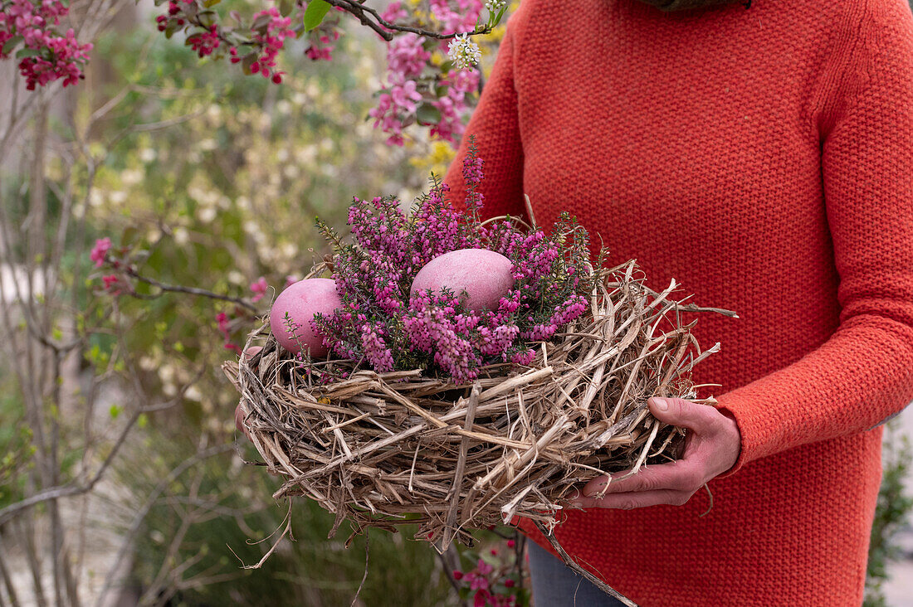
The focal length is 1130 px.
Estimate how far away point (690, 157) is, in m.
1.16
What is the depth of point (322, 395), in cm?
96.4
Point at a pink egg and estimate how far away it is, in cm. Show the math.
Location: (468, 277)
Edges: (417, 274), (513, 279)
Size in pixels = sqrt((513 - 417)**2 + (279 - 274)**2) = 96 px
Actual size ~ 8.7 cm
Depth = focal length * actual size / size in pixels = 1130 * 8.7 / 96 = 102.4 cm
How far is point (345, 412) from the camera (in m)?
0.95
